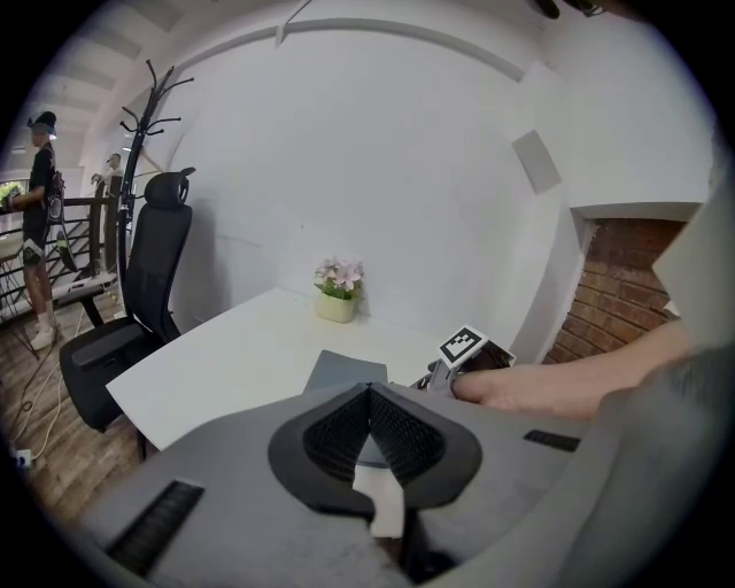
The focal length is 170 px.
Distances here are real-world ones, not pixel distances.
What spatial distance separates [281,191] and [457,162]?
0.691m

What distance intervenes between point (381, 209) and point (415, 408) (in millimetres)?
632

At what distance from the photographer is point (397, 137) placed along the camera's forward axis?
518 millimetres

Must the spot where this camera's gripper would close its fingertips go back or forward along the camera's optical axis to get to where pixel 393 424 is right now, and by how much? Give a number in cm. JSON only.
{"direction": "back", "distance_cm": 3.1}

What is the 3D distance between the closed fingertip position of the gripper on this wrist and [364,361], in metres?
0.309

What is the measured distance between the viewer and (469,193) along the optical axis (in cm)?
55.7

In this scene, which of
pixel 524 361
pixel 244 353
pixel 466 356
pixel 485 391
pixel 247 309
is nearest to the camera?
pixel 485 391

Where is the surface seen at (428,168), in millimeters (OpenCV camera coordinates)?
(216, -468, 543)

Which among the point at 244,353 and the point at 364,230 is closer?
the point at 244,353

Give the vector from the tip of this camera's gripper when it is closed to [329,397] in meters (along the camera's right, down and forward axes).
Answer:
(-0.030, 0.002, -0.026)

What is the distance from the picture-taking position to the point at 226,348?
294mm

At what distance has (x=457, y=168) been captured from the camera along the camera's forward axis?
535 mm

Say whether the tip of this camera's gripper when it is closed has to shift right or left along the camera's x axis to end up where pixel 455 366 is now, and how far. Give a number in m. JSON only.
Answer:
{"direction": "right", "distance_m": 0.102}

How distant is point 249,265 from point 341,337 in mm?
537

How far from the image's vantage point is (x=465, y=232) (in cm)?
59.4

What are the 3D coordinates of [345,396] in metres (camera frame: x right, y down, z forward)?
(-0.014, 0.057, 0.088)

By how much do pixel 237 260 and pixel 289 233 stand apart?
11.70 inches

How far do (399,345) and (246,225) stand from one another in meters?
0.777

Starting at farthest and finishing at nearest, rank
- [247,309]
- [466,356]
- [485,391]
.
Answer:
[247,309] → [466,356] → [485,391]

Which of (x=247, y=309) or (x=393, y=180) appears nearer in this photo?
(x=247, y=309)

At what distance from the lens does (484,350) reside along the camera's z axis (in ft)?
0.687

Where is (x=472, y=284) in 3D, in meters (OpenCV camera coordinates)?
(0.410, -0.042, 0.640)

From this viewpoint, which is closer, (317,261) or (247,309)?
(247,309)

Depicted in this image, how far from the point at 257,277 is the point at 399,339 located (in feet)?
2.085

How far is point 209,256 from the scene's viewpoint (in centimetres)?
66.6

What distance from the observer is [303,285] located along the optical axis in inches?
26.57

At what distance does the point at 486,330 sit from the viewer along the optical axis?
68.3 centimetres
